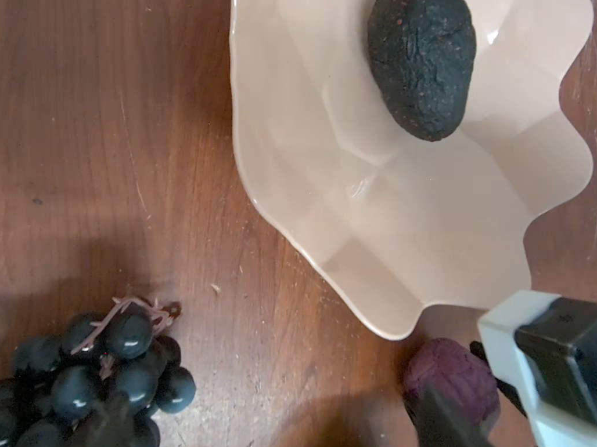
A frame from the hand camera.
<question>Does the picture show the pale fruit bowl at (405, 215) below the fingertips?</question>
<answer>no</answer>
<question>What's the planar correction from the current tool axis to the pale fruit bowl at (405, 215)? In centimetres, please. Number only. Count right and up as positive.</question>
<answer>(7.9, -3.7)</answer>
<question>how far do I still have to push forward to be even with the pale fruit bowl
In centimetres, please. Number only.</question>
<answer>14.3</answer>
